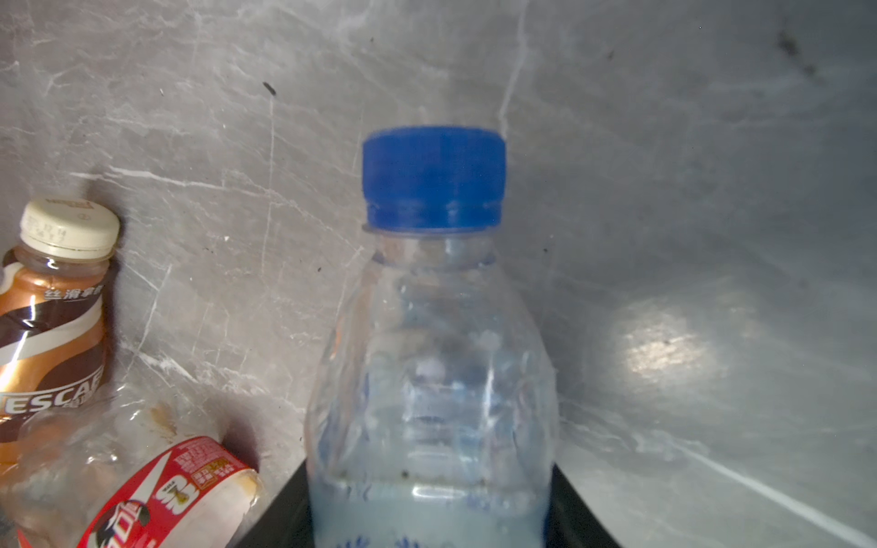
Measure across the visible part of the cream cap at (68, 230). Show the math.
Physical size ~ 3.0 cm
Opposite edges: (65, 258), (73, 198)
Apparent size = sqrt((73 - 65)**2 + (258 - 198)**2) = 61 px
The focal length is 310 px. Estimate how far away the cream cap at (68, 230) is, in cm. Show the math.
Depth = focal length * physical size / apparent size = 310 * 3.0 / 61 = 15.2 cm
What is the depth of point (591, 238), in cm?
9.3
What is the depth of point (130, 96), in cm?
15.1
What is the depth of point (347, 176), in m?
0.118
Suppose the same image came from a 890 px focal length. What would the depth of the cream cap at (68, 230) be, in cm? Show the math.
Depth = focal length * physical size / apparent size = 890 * 3.0 / 61 = 43.8 cm
